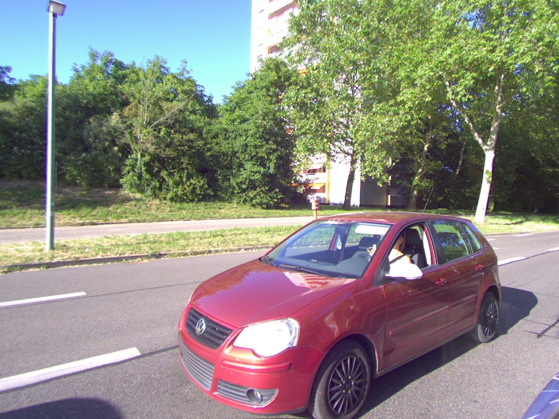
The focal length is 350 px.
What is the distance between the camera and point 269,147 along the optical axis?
2269cm

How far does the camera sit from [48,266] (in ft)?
27.0

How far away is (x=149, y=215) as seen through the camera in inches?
665

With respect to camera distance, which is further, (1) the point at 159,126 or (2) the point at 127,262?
(1) the point at 159,126

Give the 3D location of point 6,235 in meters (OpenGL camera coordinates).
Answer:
(-8.99, -0.84, -11.60)

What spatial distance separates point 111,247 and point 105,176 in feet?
37.3

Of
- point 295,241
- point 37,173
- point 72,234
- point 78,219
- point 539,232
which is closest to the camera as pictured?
point 295,241

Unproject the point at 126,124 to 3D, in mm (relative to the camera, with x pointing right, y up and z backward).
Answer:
(-9256, 4929, -21073)

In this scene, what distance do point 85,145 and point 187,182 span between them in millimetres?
6331

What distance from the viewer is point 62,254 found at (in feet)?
28.9

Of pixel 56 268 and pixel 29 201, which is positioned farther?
pixel 29 201

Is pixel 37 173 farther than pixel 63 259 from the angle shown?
Yes

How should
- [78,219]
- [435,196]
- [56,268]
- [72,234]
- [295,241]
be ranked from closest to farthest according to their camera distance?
[295,241], [56,268], [72,234], [78,219], [435,196]

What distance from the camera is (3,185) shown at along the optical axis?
1699 cm

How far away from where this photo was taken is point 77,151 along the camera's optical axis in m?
19.0

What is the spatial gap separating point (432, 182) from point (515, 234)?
65.3 feet

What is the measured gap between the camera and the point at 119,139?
780 inches

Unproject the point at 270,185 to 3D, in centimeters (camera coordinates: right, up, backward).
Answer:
(-60, 155, -2341)

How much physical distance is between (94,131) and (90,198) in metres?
4.18

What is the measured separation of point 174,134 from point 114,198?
4755 millimetres

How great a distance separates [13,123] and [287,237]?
21053 mm

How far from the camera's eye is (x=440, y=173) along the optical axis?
1599 inches

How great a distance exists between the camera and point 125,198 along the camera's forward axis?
18.3 m
